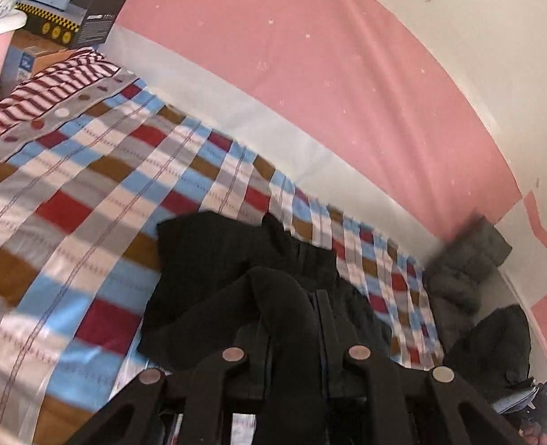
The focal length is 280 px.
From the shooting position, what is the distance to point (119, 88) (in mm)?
587

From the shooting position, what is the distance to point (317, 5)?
0.568 m

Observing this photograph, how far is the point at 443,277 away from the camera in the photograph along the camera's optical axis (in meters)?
1.017

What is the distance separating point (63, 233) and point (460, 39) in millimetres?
1081

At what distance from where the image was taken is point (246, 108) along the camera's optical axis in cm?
75.8

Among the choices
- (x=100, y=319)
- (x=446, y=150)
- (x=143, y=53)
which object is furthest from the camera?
(x=446, y=150)

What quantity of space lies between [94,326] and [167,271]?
13.2 centimetres

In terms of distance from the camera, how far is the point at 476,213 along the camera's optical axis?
95.2 centimetres

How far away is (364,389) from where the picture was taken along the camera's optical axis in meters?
0.064

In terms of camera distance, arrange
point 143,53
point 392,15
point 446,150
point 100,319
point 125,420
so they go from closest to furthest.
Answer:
point 125,420
point 100,319
point 392,15
point 143,53
point 446,150

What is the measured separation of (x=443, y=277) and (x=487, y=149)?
0.577 m

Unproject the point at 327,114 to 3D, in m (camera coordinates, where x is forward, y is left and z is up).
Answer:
(0.764, -0.156, 0.323)

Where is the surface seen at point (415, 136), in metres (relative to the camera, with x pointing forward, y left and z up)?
(0.785, -0.460, 0.285)

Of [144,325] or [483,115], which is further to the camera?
[483,115]

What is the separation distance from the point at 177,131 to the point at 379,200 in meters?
0.709

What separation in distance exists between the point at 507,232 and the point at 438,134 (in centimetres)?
71.6

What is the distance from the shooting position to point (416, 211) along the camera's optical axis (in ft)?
3.159

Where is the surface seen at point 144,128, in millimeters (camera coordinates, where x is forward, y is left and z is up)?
(572, 306, 219)

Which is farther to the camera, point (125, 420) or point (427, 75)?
point (427, 75)

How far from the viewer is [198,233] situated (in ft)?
1.374

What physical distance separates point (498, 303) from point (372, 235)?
32.58 inches

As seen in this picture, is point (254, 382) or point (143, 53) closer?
point (254, 382)

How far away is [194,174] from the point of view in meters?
0.608
